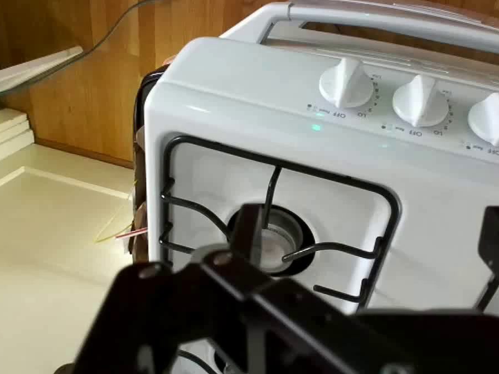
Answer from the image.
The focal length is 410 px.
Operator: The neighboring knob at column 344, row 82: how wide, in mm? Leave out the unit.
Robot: 47
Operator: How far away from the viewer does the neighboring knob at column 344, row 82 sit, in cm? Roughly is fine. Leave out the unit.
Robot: 36
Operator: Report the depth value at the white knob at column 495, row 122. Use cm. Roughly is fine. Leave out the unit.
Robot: 36
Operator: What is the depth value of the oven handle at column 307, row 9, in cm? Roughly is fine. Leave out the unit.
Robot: 45
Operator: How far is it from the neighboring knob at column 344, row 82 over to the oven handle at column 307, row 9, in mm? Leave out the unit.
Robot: 139
